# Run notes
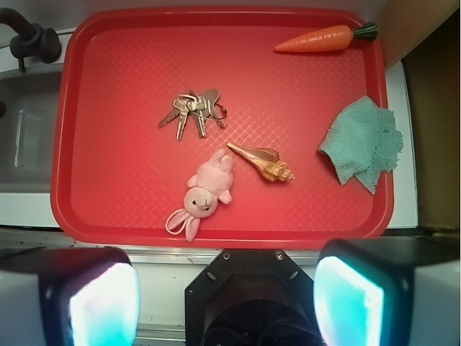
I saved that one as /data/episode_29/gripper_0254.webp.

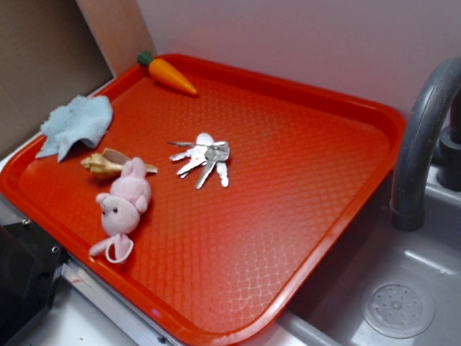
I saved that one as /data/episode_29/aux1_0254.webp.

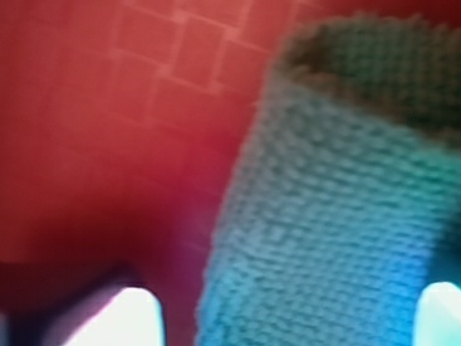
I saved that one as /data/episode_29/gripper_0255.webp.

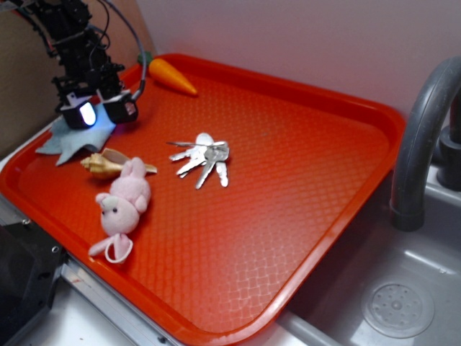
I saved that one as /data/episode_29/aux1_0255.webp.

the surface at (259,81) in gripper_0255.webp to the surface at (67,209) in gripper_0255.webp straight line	52 millimetres
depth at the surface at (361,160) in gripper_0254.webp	258 millimetres
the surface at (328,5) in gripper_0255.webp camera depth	79 millimetres
